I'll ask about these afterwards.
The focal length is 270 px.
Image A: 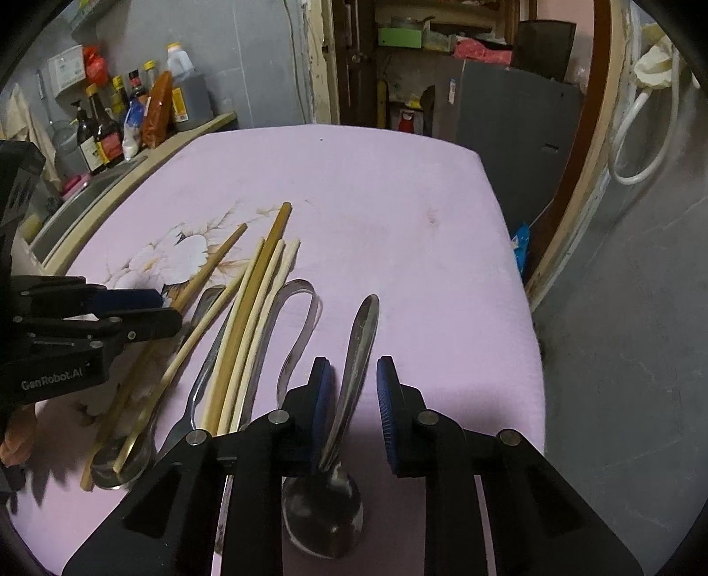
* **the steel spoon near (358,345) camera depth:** 13.5 cm.
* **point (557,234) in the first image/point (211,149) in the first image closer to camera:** Point (211,149) in the first image.
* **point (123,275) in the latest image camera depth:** 18.3 cm.
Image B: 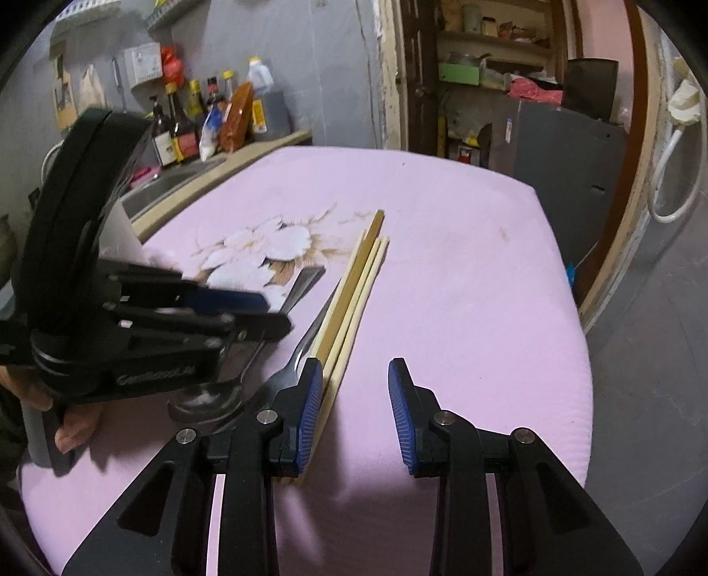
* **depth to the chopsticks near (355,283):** 19.0 cm.
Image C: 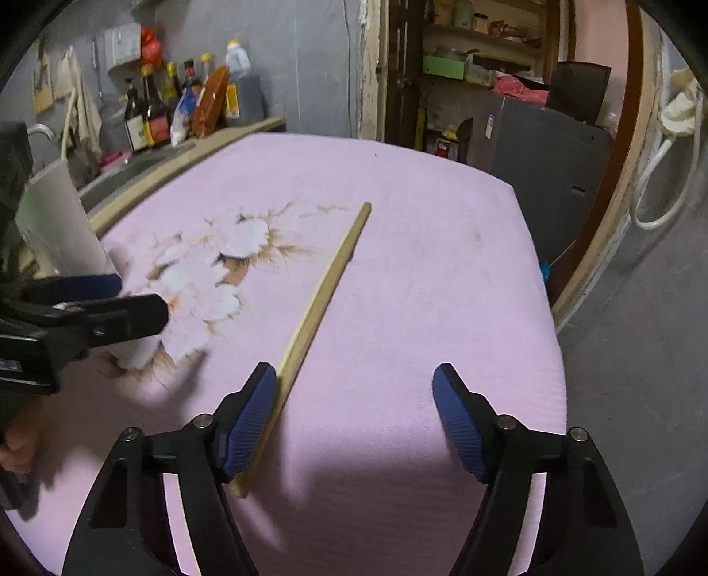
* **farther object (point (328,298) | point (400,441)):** Point (328,298).
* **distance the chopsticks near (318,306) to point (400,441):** 8.9 cm.
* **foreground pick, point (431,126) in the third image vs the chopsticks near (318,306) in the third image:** The chopsticks near (318,306) in the third image.
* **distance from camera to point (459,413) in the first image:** 11.1 cm.
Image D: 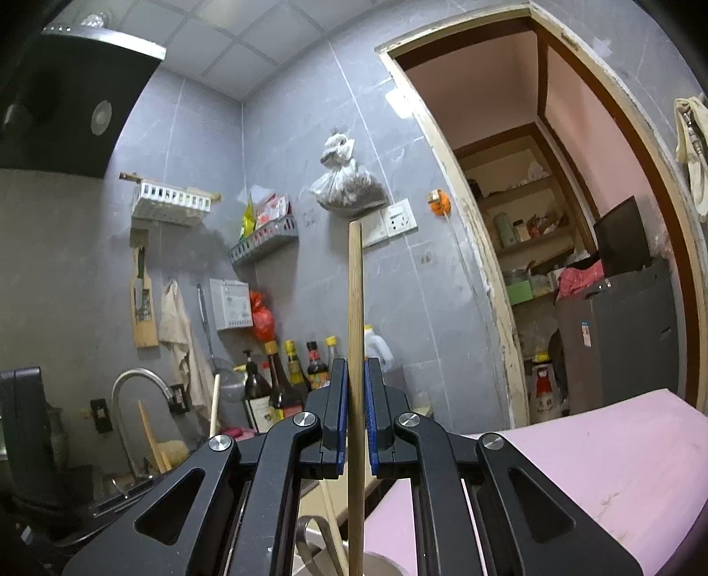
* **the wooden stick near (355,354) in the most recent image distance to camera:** 11.7 cm.
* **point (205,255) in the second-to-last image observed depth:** 19.6 cm.
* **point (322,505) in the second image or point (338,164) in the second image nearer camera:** Point (322,505) in the second image.
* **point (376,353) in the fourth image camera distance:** 66.1 cm.
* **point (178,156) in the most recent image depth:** 77.9 cm.
